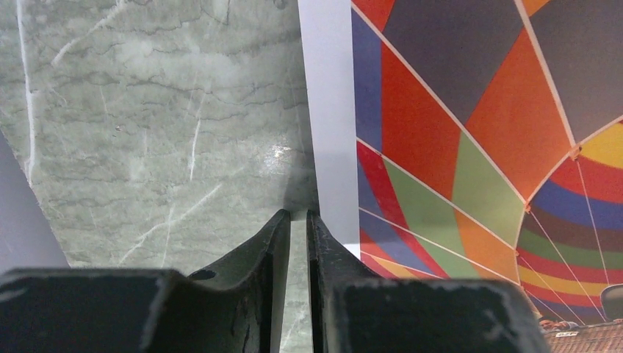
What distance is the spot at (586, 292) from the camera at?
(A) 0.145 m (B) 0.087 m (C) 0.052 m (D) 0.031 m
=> (A)
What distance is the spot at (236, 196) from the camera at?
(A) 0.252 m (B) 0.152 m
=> (B)
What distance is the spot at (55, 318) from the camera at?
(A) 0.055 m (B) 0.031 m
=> (B)
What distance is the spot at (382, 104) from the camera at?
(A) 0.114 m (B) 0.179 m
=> (A)
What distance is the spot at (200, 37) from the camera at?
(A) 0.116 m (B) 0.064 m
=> (A)
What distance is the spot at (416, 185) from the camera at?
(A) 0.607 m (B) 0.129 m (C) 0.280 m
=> (B)
